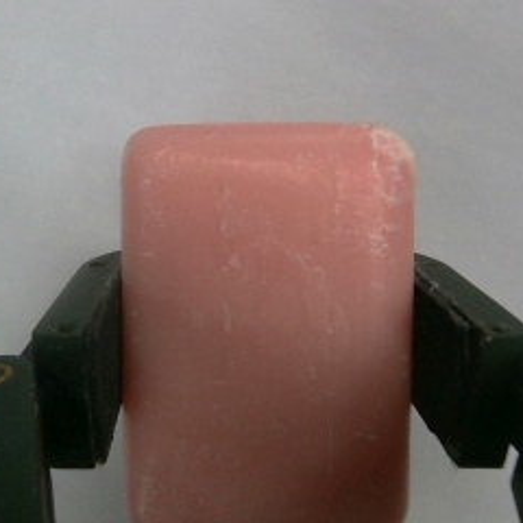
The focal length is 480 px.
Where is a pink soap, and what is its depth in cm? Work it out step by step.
Position in the image: (269, 269)
Edges: (125, 323), (410, 323)
Apparent size = 410 - 125 = 285 px
Real size ≈ 4.9 cm
Distance = focal length × real size / apparent size = 480 × 4.9 / 285 = 8.3 cm
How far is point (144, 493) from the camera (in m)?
0.082
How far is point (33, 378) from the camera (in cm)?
6.6
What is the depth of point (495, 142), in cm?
12.2
